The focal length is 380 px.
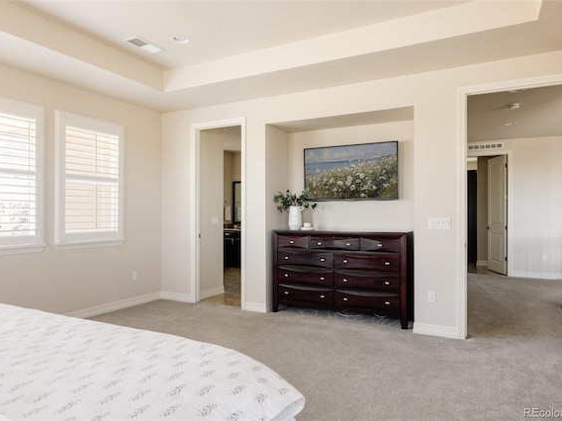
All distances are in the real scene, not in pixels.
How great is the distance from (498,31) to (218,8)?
2.20m

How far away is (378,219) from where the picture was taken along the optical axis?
15.6ft

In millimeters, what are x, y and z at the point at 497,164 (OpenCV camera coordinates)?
(4383, -934, 7895)

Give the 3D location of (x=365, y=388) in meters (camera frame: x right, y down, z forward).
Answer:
(0.57, 1.21, 2.62)

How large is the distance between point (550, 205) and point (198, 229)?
6.42 meters

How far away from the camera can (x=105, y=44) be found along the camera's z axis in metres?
3.74

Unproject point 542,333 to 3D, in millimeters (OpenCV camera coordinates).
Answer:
(2591, 1220, 3866)

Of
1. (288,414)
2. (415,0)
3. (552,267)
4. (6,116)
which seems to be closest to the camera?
(288,414)

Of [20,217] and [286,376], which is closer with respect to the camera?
[286,376]

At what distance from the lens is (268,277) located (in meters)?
4.73

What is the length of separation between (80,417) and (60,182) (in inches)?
143

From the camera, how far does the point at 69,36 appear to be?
3.42 m

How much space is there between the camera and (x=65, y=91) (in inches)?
163

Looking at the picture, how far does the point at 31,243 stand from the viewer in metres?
3.78

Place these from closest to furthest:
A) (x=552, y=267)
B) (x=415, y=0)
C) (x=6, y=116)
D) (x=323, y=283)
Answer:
(x=415, y=0), (x=6, y=116), (x=323, y=283), (x=552, y=267)

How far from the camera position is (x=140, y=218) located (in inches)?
199

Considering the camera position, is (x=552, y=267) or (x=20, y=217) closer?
(x=20, y=217)

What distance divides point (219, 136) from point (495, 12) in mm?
3767

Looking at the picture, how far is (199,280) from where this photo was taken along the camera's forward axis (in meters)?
5.27

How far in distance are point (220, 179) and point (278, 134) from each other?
4.16 feet

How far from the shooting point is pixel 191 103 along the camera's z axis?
4.89 metres

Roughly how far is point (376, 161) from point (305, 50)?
1.63 metres
